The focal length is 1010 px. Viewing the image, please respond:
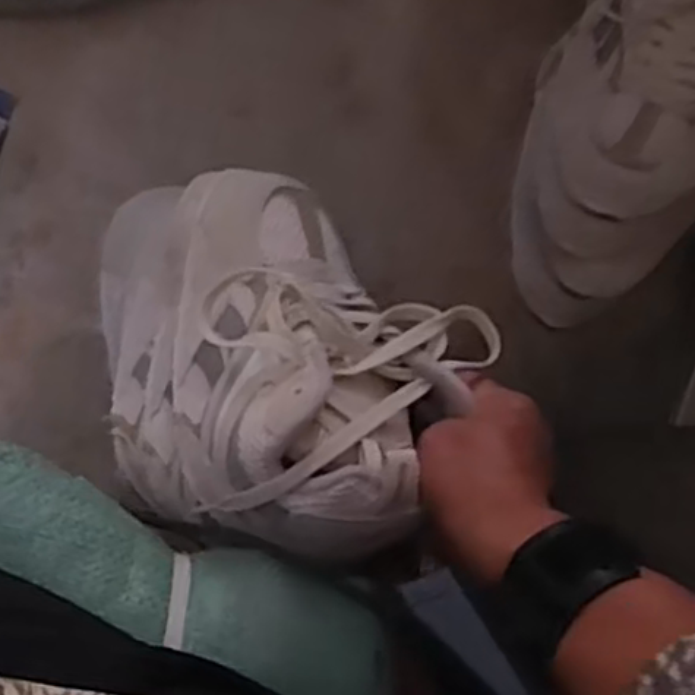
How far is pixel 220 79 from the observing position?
0.816 meters

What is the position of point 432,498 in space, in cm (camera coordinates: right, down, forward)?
(3.7, 6.9, 46.6)

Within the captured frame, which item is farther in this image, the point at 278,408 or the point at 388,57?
the point at 388,57

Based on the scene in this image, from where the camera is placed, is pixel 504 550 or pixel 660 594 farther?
pixel 504 550

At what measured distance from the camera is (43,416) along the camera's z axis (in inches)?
28.52

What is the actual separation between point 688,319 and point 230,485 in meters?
0.564

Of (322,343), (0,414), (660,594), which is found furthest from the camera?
(0,414)

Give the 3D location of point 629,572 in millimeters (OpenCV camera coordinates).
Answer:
(107, 88, 404)

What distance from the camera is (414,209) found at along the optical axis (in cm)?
85.6

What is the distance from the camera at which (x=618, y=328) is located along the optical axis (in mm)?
938

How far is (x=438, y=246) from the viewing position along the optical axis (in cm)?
85.5

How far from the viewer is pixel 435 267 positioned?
0.848 m

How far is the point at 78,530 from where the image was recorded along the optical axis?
0.433 meters

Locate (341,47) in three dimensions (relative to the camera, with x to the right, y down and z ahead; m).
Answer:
(-0.009, -0.236, 0.854)

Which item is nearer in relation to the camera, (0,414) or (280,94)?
(0,414)

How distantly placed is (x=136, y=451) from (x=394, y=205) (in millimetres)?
391

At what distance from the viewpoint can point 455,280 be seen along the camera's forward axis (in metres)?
0.851

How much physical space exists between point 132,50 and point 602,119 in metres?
0.351

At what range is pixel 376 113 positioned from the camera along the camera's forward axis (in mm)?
859

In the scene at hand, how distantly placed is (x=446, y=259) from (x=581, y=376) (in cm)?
18.3

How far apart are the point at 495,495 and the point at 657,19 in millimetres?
469

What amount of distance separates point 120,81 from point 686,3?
403 millimetres

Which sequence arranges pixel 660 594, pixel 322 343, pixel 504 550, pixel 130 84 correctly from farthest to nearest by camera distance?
pixel 130 84 > pixel 322 343 > pixel 504 550 > pixel 660 594
